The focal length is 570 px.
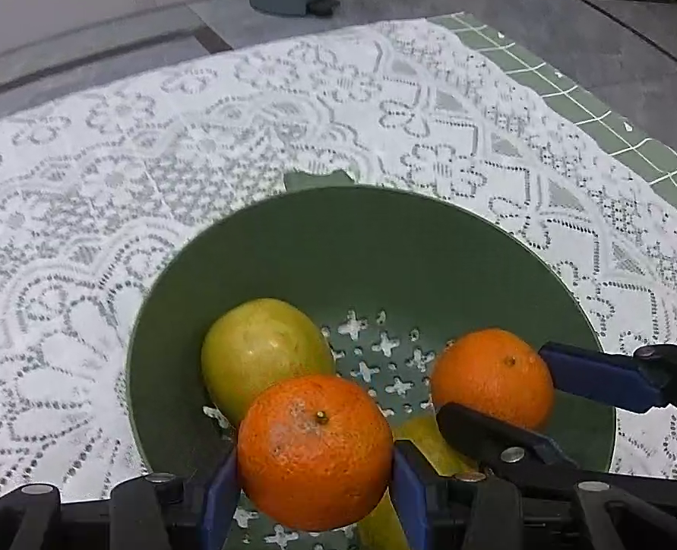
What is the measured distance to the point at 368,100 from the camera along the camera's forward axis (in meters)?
0.48

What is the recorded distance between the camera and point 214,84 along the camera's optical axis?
1.564 ft

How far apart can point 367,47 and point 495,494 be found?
533 millimetres

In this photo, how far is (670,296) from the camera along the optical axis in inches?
14.28

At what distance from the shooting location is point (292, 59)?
52.0 centimetres

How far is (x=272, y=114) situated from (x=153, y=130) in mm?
97

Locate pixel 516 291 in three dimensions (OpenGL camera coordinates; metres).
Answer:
(0.086, -0.007, -0.266)

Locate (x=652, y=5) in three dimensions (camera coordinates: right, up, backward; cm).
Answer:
(155.9, 136.9, -228.1)

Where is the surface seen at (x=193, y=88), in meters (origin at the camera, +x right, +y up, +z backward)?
(-0.126, 0.166, -0.471)

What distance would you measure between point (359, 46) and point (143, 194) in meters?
0.29

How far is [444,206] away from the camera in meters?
0.27

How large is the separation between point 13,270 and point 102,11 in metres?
1.39

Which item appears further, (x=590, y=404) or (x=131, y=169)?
(x=131, y=169)

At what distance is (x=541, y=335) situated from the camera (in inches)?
10.09

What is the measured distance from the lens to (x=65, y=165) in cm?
39.1

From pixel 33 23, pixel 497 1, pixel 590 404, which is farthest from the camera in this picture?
pixel 497 1

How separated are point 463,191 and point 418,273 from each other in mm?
143

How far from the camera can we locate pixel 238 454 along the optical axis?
0.13m

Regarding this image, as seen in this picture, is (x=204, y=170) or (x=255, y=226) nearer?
(x=255, y=226)

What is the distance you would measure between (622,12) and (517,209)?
2277 mm

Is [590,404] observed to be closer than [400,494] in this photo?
No

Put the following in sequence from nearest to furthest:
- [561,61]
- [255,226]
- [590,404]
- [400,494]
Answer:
[400,494] < [590,404] < [255,226] < [561,61]

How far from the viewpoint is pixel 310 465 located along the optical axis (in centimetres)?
12.2
